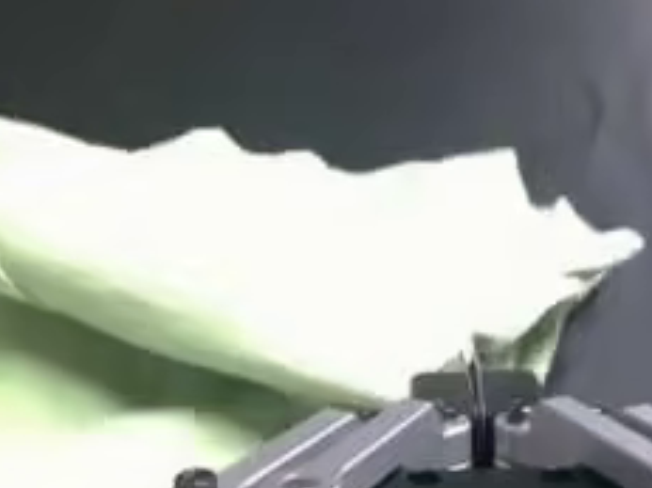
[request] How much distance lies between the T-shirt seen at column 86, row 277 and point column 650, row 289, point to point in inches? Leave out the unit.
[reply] 7.2
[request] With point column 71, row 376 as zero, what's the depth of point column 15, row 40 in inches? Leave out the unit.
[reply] 5.1
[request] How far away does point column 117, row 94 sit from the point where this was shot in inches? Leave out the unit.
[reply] 15.4
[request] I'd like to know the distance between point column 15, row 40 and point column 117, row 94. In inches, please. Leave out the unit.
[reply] 2.5
